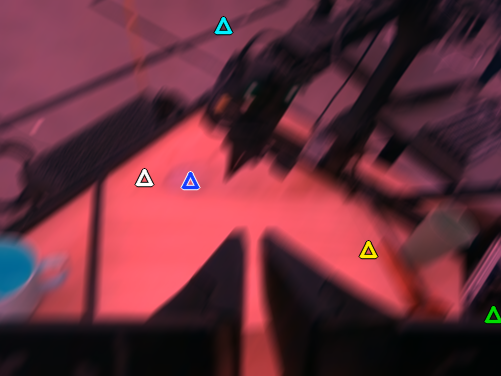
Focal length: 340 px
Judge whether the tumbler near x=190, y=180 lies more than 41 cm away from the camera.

yep

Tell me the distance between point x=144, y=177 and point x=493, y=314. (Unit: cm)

85 cm

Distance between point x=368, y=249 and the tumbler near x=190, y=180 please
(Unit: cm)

37 cm

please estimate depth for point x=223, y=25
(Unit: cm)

347 cm

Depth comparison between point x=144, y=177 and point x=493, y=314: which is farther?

point x=493, y=314

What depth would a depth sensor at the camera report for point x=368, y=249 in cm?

52 cm

